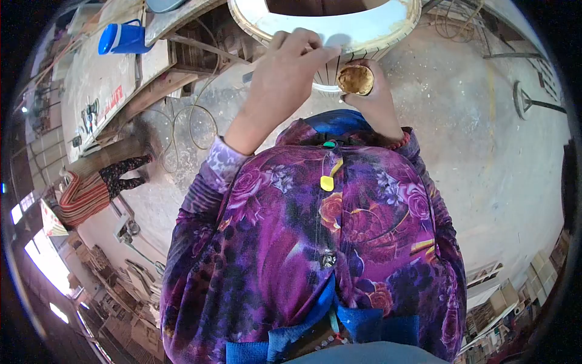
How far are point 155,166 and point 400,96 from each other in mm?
2158

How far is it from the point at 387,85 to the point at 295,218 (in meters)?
0.24

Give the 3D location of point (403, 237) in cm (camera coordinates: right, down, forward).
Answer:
(10.4, 4.6, 14.4)

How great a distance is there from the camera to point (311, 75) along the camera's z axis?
18.1 cm

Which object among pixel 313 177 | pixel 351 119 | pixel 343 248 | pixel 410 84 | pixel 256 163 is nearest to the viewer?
pixel 343 248

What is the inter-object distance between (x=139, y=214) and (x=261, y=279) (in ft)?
8.99

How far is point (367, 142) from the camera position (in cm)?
27.2

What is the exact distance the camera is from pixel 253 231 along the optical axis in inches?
6.43

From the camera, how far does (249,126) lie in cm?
21.9

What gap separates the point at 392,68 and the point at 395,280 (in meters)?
1.26

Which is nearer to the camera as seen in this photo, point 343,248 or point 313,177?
point 343,248

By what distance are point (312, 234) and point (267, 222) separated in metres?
0.04

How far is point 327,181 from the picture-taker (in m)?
0.17

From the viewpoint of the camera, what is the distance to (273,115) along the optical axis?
209mm

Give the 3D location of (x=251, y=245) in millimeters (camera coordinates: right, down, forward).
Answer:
(-34, 52, 158)

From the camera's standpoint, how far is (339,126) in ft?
0.94

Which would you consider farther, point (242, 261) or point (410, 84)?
point (410, 84)

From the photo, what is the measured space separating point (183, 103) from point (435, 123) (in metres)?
1.91

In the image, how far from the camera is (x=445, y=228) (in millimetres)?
234

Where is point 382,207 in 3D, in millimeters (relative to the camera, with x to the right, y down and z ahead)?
(85, 19, 157)

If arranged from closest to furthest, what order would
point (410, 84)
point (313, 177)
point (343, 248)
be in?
1. point (343, 248)
2. point (313, 177)
3. point (410, 84)

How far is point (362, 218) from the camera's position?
0.16 m

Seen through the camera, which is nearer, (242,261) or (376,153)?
(242,261)
